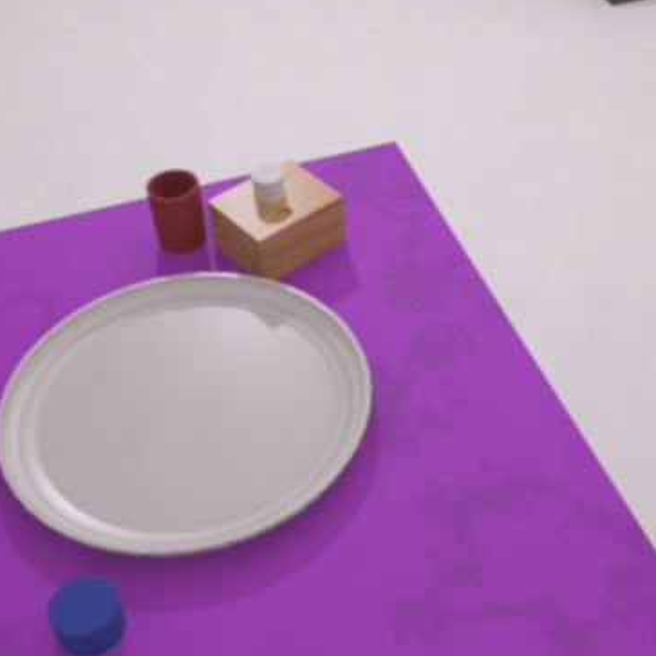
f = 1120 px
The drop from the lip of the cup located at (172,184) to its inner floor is 2.3 inches.
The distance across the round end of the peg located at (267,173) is 1.1 inches.
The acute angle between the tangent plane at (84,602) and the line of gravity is 90°.
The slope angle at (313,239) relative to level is 90°.
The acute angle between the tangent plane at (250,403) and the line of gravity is 90°.
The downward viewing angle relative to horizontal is 44°.
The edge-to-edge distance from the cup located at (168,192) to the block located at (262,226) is 0.3 inches.
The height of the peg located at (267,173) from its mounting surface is 0.8 inches.
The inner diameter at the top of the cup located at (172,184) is 1.5 inches.
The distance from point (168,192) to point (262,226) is 4.3 inches.
